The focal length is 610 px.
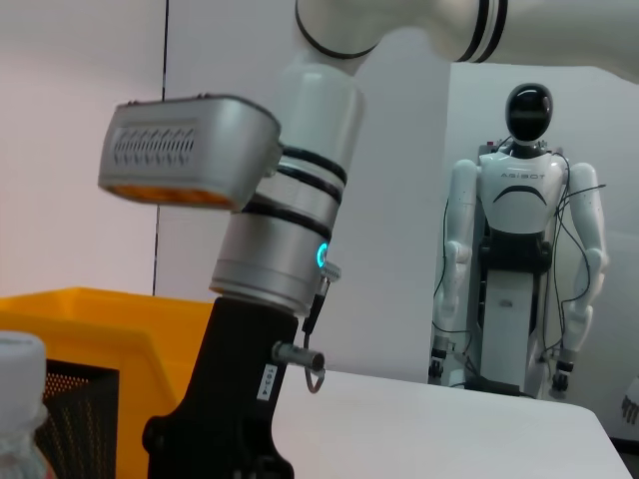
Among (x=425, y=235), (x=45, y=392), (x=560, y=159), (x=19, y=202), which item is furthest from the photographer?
(x=560, y=159)

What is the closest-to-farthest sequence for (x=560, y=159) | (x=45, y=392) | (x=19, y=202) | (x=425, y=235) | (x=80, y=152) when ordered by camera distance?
(x=45, y=392) < (x=19, y=202) < (x=80, y=152) < (x=425, y=235) < (x=560, y=159)

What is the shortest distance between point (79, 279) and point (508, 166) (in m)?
1.749

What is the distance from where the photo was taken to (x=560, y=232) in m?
2.295

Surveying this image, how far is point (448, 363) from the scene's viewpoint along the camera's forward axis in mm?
2422

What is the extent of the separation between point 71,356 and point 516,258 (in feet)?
6.654

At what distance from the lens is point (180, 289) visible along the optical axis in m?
0.874

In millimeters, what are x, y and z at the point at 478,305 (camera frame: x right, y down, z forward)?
(651, 251, 2391)

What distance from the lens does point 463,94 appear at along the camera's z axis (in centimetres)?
245.1

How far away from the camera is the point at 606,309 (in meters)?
2.374

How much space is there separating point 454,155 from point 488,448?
6.615ft

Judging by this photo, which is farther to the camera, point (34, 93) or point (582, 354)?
point (582, 354)

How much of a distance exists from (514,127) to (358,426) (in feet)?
5.505

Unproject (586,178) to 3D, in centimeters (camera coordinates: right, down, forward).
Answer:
(95.4, -22.3, 213.8)

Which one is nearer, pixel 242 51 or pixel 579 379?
pixel 242 51

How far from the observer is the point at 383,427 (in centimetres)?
60.9

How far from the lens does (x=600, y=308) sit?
2378 millimetres

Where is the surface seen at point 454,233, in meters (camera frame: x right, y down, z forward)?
(0.516, -0.032, 2.213)

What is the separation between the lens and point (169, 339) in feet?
1.876

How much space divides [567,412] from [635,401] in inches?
67.77

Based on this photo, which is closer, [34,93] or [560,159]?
[34,93]

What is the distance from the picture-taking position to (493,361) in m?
2.381

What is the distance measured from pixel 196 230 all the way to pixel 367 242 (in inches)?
9.67
